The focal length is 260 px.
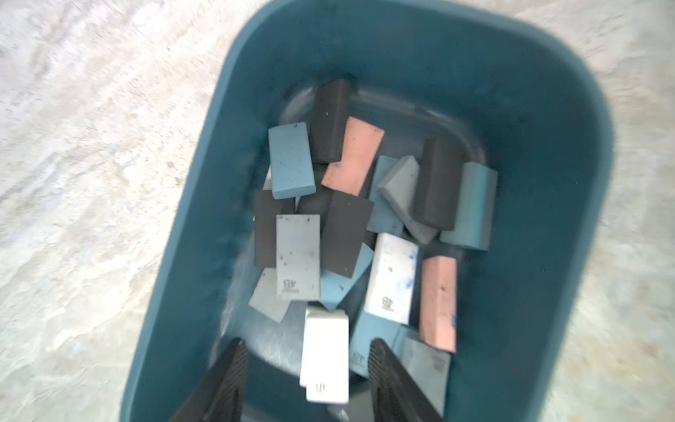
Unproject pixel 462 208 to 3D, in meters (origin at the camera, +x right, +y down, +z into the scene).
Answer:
(0.070, -0.002, 0.156)

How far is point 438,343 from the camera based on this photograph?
139 mm

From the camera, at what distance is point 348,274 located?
15.3 centimetres

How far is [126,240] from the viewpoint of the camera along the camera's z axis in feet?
0.57

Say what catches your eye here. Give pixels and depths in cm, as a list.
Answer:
- storage box (554,176): 12.6 cm
- white eraser (326,358): 15.0 cm

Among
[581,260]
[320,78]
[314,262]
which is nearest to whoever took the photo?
[581,260]

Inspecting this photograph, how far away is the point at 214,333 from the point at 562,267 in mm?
185

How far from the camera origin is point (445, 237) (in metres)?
0.16

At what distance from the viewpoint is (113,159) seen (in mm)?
174

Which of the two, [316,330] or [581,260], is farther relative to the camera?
[316,330]

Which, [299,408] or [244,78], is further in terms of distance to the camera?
[299,408]

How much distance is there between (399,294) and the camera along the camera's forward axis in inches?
6.04

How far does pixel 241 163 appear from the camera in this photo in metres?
0.14

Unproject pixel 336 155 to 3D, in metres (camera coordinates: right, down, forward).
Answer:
(-0.002, -0.032, 0.156)

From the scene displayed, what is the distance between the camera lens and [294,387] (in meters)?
0.17

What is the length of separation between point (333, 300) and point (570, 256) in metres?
0.11

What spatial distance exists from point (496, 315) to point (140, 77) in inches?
10.49

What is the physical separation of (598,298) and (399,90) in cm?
17.1
